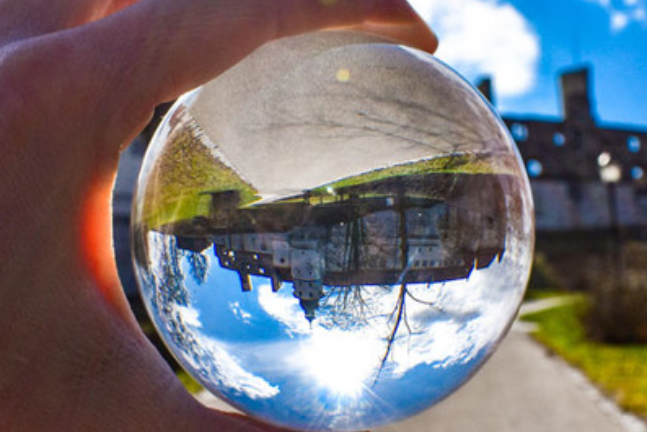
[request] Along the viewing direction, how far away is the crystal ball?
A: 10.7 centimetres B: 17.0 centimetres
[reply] B
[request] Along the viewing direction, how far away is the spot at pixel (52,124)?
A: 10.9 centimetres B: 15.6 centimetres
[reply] B
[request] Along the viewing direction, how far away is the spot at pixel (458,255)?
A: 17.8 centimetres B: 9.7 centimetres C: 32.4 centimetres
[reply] A
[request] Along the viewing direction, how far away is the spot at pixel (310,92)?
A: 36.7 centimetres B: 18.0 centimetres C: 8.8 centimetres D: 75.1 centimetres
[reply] B
